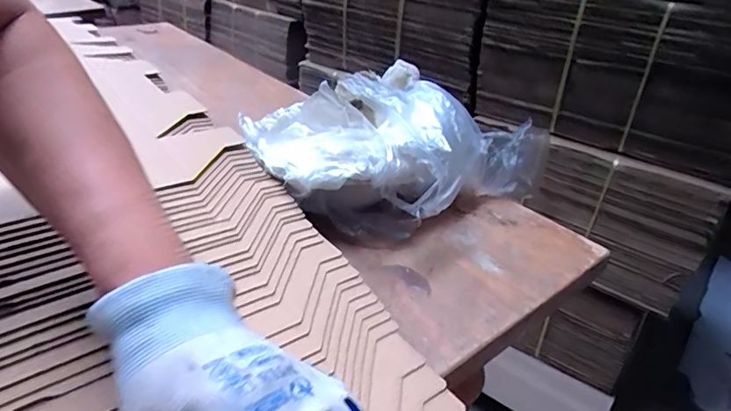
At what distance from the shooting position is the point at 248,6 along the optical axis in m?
1.95

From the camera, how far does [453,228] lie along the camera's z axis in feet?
1.70

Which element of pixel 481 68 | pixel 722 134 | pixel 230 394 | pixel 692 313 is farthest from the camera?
pixel 692 313

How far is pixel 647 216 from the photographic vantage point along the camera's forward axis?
927 mm

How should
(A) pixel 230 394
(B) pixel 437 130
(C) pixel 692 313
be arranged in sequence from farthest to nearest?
(C) pixel 692 313 → (B) pixel 437 130 → (A) pixel 230 394

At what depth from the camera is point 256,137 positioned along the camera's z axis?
1.663 feet

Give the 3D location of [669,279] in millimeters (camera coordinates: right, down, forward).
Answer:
(580, 142, 943)

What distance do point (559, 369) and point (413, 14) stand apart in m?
0.89

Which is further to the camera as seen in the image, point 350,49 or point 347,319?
point 350,49

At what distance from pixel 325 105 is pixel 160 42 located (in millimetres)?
814

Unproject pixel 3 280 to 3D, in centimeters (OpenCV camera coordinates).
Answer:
(-23.5, 4.9, 32.0)

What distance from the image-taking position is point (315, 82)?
4.352 ft

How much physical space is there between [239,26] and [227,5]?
102mm

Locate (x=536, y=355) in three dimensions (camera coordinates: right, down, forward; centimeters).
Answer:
(42.3, 37.1, 122.3)

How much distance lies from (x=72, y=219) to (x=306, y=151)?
0.25 m

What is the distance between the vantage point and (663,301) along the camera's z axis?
964 mm

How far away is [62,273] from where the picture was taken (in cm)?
32.4

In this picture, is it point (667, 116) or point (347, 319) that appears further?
point (667, 116)

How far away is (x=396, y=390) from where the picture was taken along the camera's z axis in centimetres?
33.3

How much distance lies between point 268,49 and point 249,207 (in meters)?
1.65

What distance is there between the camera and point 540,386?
1139 mm

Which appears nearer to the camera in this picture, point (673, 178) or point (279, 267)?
point (279, 267)

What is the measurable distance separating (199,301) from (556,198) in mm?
898
